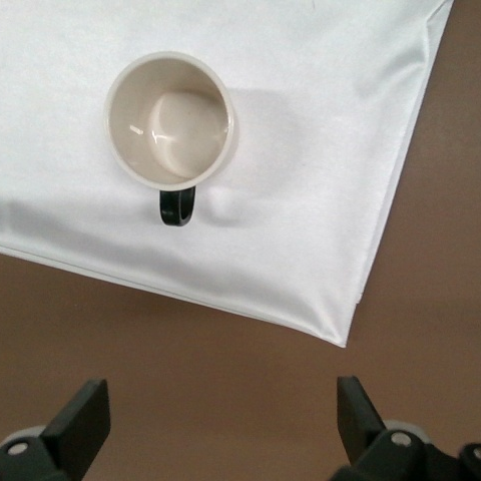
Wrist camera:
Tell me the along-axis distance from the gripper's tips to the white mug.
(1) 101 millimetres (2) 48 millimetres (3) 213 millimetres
3
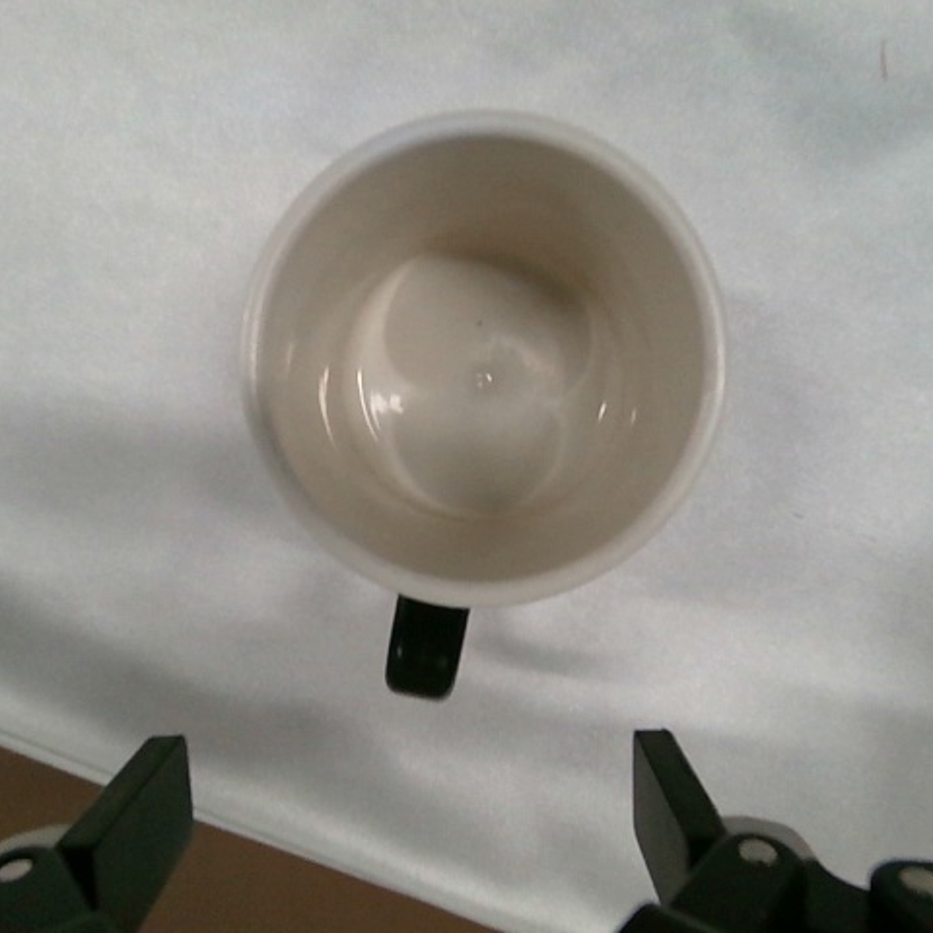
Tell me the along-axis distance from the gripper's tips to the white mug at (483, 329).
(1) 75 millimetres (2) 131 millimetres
1
